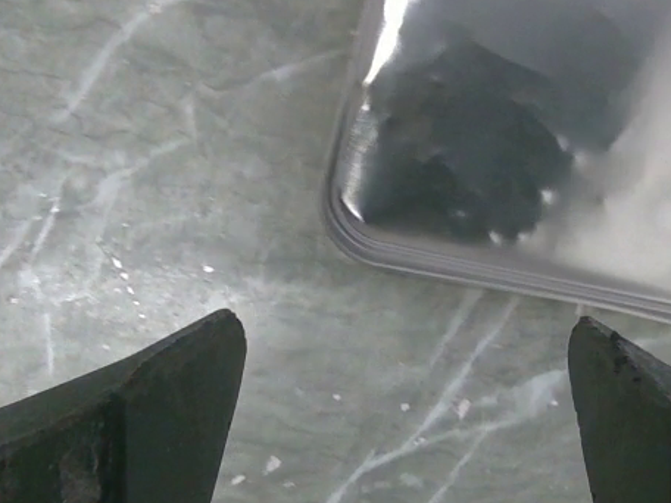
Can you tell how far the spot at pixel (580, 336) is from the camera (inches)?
5.3 inches
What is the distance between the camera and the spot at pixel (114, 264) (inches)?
8.0 inches
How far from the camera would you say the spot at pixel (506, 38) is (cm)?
17.9 centimeters
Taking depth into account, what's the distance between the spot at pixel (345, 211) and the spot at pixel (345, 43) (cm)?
4.9 centimeters
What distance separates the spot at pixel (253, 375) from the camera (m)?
0.212 meters
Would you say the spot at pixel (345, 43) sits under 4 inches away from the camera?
no
